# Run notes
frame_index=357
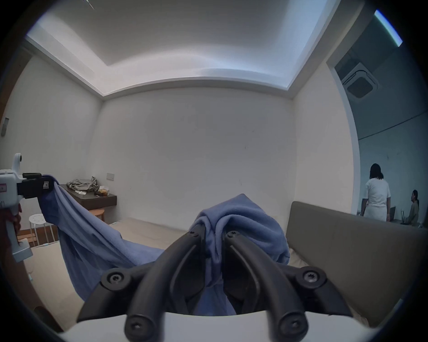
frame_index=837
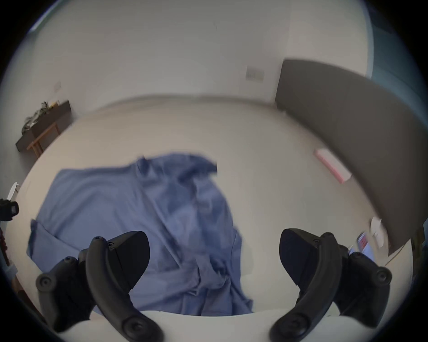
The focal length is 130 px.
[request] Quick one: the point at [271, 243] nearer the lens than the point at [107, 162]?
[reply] Yes
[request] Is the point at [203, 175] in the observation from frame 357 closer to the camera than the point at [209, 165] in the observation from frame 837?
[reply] No
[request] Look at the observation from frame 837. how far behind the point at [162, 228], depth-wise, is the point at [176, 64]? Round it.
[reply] Approx. 0.6 m
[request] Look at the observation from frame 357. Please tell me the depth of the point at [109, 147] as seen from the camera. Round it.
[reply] Approx. 1.5 m
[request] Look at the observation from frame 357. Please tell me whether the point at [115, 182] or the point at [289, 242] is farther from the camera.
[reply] The point at [115, 182]
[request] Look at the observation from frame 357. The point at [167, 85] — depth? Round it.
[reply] Approx. 1.5 m
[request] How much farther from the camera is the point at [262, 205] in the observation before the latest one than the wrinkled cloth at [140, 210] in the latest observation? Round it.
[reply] 1.1 m
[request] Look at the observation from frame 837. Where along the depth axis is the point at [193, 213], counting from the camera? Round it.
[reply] Approx. 0.2 m
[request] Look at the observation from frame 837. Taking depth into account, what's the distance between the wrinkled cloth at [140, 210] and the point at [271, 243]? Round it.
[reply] Approx. 0.3 m
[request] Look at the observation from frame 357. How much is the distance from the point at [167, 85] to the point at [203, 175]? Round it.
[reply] Approx. 1.4 m
